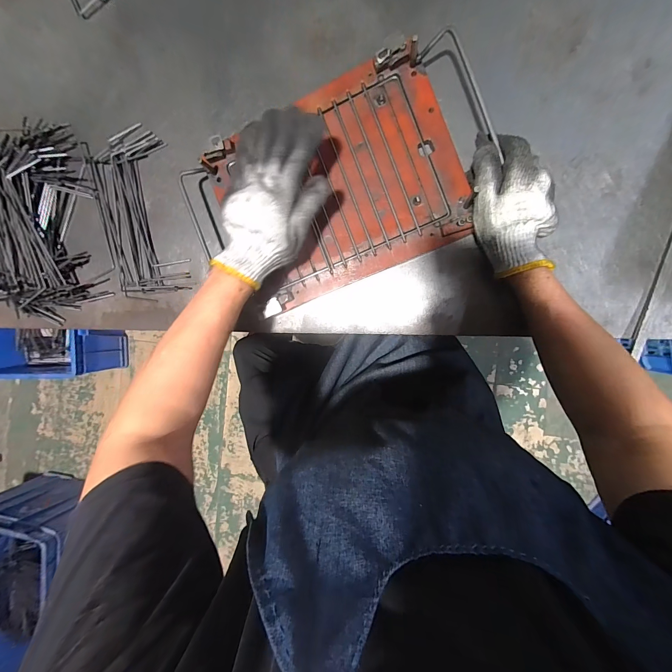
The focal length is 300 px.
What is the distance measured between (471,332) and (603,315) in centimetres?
14.6

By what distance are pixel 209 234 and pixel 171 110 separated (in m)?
0.181

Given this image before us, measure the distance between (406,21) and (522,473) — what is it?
514 mm

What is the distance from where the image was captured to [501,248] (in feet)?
1.064

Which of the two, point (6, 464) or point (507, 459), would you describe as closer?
point (507, 459)

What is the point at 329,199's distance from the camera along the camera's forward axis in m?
0.386

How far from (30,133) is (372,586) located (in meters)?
0.692

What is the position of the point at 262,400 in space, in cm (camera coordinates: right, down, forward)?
(-13.9, 12.2, 56.3)

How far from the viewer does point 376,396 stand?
0.450 metres

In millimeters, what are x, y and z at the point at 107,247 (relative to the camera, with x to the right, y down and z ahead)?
(-349, -135, 457)

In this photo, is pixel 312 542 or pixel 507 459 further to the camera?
pixel 507 459

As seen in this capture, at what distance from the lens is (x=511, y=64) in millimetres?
356

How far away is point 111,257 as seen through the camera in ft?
1.504

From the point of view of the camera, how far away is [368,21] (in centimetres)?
37.6

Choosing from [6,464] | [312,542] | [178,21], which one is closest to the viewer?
[312,542]

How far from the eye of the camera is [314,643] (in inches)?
5.75

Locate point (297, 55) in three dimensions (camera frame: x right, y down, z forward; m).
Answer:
(-0.052, -0.374, 0.400)

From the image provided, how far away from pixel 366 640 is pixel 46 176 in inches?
25.97

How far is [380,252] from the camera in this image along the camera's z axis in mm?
383

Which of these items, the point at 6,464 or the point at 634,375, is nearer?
the point at 634,375

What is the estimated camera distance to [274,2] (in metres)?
0.400

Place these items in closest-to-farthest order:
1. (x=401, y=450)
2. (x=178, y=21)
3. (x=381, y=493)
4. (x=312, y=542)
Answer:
(x=312, y=542) < (x=381, y=493) < (x=401, y=450) < (x=178, y=21)

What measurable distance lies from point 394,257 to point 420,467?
0.250m
